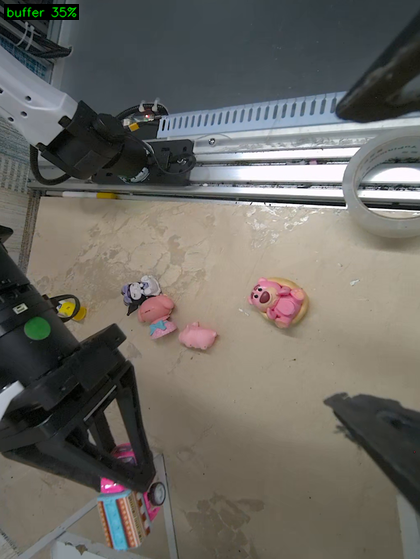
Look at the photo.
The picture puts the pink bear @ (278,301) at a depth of 325 millimeters.
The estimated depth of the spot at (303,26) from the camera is 345 millimeters.
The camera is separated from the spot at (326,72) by 334 millimeters.
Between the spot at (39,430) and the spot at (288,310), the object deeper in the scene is the spot at (288,310).
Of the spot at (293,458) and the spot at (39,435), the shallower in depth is the spot at (39,435).
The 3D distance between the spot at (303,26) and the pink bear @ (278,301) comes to 358 millimeters.
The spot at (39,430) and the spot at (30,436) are 12 millimeters apart.
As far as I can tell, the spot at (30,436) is 158 millimeters from the camera.
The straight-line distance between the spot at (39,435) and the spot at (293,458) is 290 millimeters.
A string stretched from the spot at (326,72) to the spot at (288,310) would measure 296 millimeters.
